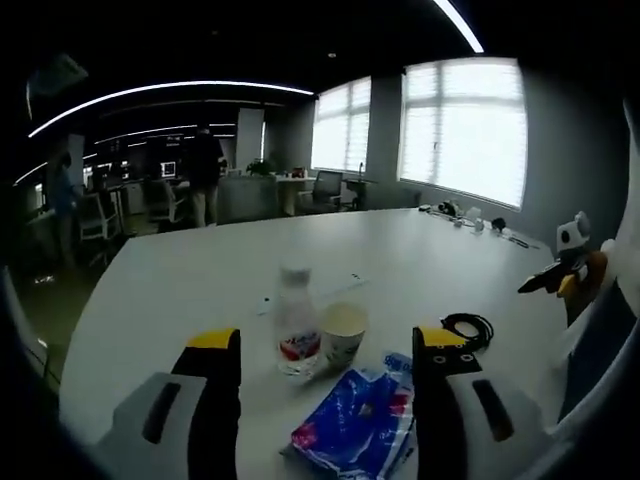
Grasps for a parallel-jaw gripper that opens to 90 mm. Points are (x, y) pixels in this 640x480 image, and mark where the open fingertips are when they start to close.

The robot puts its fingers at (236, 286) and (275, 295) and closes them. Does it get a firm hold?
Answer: No

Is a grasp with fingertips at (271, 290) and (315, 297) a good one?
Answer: Yes

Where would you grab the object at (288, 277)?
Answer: [[261, 304], [328, 286]]

